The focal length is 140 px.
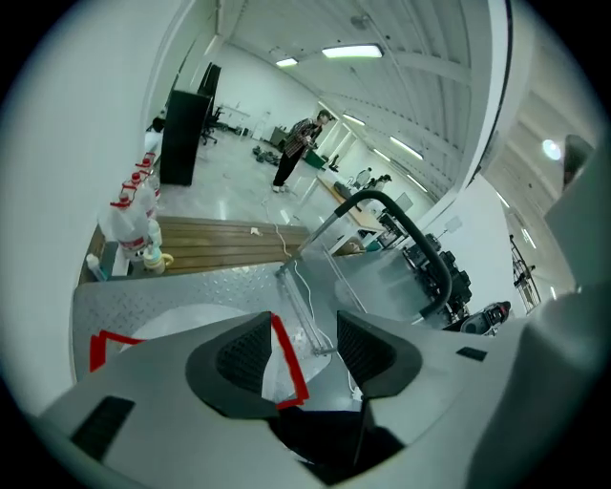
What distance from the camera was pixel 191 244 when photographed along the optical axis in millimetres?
959

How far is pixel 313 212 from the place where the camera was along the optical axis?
2.87m

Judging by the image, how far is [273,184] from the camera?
105.68 inches

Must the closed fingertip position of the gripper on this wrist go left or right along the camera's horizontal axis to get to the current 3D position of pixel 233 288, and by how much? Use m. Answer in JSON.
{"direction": "left", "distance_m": 0.342}

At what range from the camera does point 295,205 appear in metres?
2.63

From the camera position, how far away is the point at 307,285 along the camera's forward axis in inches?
43.11

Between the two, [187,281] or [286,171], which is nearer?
[187,281]

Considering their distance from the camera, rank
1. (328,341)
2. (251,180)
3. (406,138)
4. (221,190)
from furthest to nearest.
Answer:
(406,138)
(251,180)
(221,190)
(328,341)

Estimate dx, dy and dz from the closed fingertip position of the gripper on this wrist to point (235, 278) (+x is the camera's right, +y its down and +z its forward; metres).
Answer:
(-0.349, 0.128, 0.558)

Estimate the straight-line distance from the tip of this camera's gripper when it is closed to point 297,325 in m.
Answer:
0.68

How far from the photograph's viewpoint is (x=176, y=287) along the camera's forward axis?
474mm

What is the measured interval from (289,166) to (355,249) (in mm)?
1854

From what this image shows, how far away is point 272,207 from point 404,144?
407.1 centimetres

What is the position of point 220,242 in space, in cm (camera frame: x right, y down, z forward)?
(-72.3, -0.2, 114.4)

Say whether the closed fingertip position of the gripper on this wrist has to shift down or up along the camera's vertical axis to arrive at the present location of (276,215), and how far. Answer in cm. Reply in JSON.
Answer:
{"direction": "up", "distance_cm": 45.6}

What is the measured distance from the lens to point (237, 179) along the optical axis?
217.8 cm

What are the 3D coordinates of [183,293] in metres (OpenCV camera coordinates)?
(-0.501, 0.216, 0.481)

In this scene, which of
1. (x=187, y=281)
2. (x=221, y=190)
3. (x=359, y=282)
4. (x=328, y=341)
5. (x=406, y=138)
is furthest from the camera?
(x=406, y=138)

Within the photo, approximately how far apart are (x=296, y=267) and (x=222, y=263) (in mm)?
585

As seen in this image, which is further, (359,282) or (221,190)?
(221,190)

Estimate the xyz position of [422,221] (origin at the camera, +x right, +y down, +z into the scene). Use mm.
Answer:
(3385, -605, 3390)

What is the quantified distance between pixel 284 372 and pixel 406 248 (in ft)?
14.46

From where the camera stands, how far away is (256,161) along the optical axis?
10.240ft

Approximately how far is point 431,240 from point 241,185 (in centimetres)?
464.7

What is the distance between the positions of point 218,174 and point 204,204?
86.8cm

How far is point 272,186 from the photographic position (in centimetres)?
264.7
